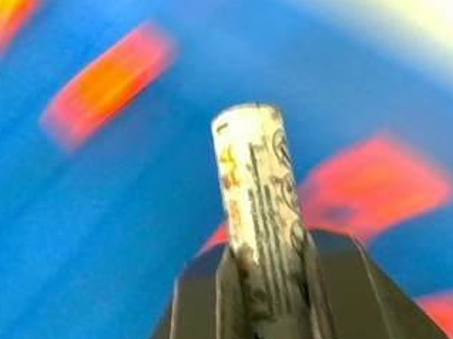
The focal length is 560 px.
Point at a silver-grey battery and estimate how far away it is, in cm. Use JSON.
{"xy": [265, 230], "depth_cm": 9.7}
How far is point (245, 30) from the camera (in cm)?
20.0
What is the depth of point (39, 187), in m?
0.181
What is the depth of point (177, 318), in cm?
7.7
